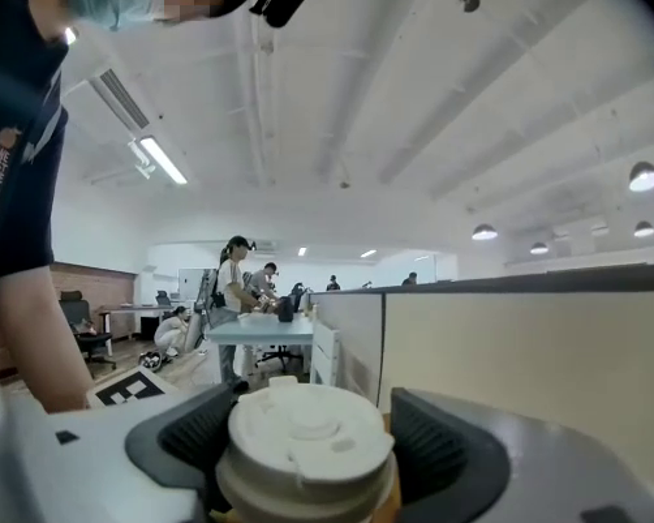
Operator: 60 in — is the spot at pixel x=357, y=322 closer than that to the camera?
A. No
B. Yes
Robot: B
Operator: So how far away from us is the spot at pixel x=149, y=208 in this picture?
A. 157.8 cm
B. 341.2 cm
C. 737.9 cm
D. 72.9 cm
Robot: B
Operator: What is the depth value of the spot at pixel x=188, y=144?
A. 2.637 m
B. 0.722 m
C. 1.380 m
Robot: A
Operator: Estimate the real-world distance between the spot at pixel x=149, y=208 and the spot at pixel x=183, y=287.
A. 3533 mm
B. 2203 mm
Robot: B
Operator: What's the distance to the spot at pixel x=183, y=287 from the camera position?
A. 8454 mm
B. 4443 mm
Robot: B
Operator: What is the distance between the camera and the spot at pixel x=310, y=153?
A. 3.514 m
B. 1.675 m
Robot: A
